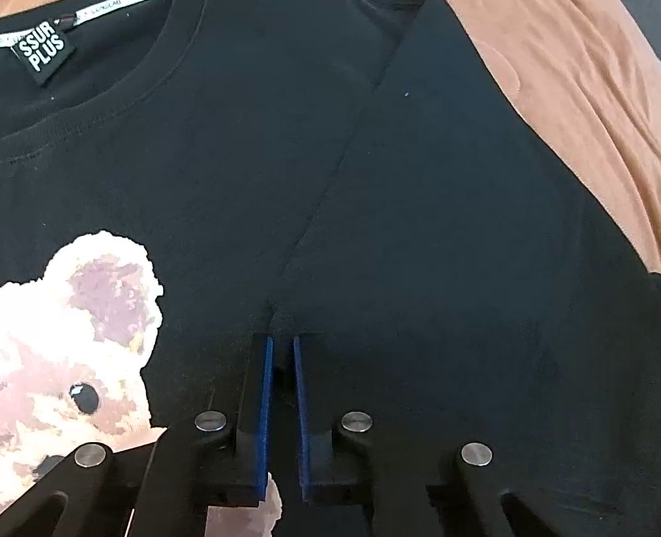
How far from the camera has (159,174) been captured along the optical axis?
132mm

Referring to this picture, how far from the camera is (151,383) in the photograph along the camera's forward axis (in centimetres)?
11.0

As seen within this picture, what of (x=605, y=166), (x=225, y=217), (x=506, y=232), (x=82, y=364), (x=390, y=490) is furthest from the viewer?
(x=605, y=166)

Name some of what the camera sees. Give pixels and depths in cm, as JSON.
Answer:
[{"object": "black t-shirt", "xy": [181, 134], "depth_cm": 13.9}, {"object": "neck label", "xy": [42, 52], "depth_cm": 12.6}, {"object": "rust-orange blanket", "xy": [560, 14], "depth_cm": 23.5}]

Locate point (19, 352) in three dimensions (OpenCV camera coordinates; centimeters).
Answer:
(-10.3, 3.1, 9.8)

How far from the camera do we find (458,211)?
16.1 centimetres

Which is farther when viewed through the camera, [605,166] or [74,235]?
[605,166]

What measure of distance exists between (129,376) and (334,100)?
13.8 cm

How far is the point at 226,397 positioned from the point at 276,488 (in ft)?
0.147

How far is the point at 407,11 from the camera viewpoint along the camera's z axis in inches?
7.39

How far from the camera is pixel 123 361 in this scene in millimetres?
108

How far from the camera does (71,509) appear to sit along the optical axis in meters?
0.047

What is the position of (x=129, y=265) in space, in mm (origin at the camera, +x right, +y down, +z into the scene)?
(-68, 0, 119)

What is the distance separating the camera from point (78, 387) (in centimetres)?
10.1

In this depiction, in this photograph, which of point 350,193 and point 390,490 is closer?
point 390,490

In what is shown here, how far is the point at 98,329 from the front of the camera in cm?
10.9

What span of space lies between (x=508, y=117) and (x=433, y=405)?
0.156 m

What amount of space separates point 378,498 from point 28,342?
11.8cm
